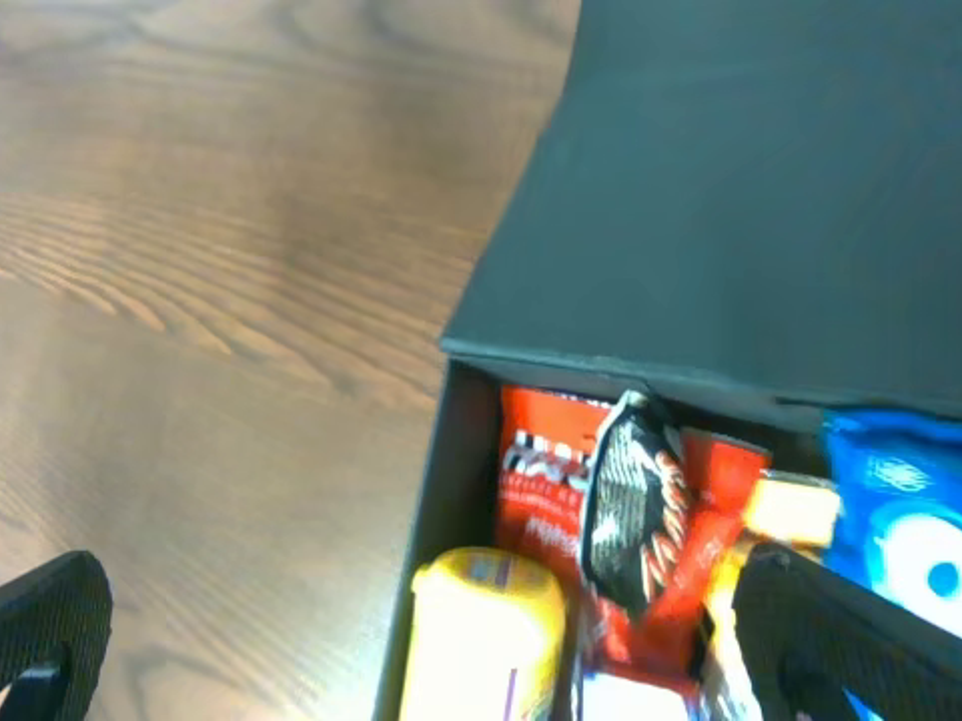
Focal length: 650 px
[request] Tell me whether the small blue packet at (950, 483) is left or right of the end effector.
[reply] Right
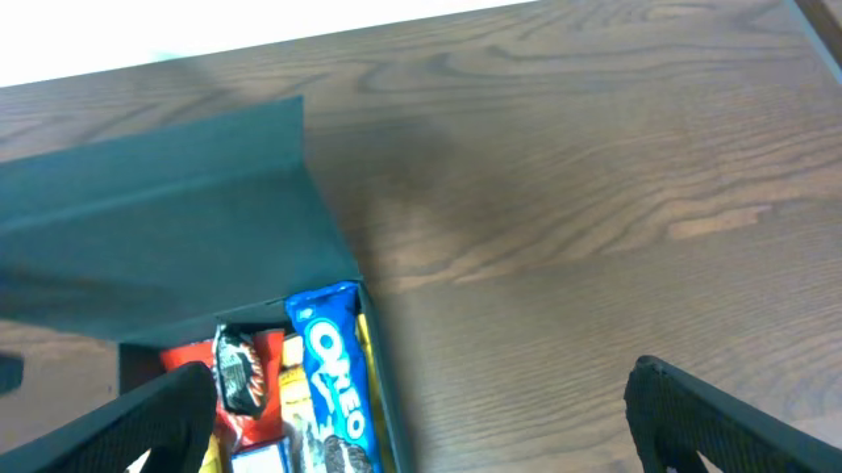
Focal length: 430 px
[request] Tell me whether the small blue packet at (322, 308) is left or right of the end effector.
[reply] Left
